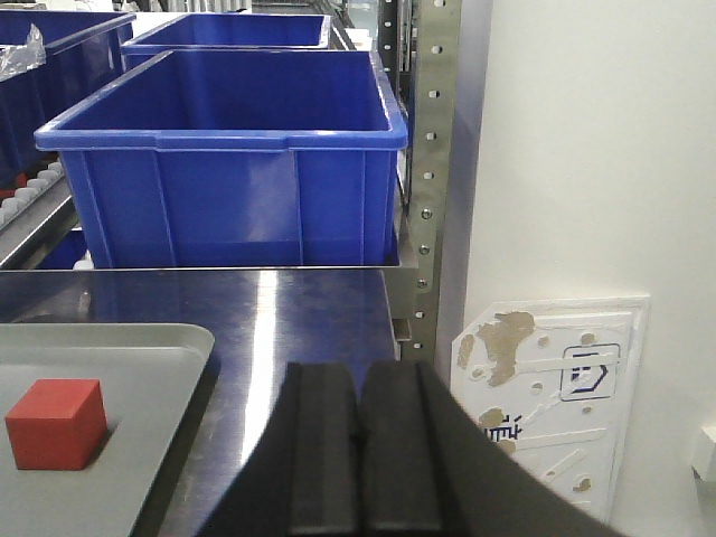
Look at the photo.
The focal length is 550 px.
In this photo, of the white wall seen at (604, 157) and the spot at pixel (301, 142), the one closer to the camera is the spot at pixel (301, 142).
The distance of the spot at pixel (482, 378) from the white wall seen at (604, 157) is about 37 centimeters.
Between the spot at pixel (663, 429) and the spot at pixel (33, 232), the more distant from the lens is the spot at pixel (663, 429).
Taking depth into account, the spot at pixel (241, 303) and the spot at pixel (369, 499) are 42 centimeters apart.
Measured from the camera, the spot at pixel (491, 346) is 83 centimeters away.
